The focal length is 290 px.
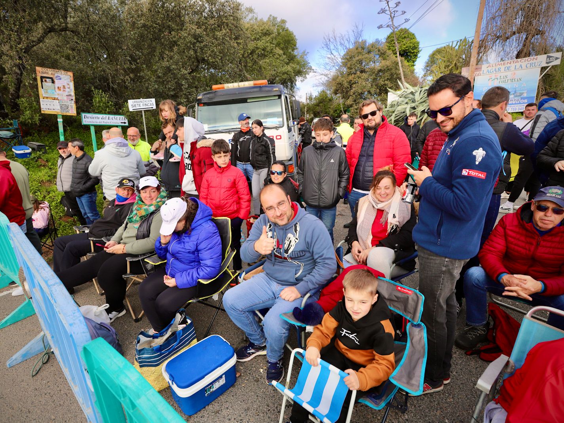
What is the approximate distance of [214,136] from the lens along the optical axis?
673 centimetres

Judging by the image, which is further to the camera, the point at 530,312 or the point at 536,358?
the point at 530,312

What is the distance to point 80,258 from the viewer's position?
4.01 metres

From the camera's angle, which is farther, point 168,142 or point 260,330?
point 168,142

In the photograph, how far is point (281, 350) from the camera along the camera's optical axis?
7.58ft

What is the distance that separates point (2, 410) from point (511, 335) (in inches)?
160

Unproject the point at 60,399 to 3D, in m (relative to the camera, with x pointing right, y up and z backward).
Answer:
(-1.73, -1.47, -2.23)

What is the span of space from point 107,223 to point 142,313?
1.23 m

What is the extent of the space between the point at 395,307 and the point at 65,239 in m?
3.95

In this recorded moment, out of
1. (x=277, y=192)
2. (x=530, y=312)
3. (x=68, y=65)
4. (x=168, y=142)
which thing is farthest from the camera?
(x=68, y=65)

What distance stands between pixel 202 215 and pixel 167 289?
0.76 metres

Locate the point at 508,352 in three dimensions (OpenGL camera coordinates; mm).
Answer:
(1796, -1120, -2396)

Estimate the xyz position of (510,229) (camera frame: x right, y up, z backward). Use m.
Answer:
(1.95, -0.16, -2.58)

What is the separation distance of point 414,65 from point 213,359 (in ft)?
130

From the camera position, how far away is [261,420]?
2.06 m

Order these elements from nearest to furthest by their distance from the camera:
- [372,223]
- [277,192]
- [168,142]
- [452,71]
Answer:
[277,192], [372,223], [168,142], [452,71]

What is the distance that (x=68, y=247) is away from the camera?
3.51 metres

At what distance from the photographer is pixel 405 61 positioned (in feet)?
109

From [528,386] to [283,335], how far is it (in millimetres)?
1432

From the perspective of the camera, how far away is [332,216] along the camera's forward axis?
4.00 metres

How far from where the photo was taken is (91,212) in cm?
511

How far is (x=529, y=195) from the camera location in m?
4.52
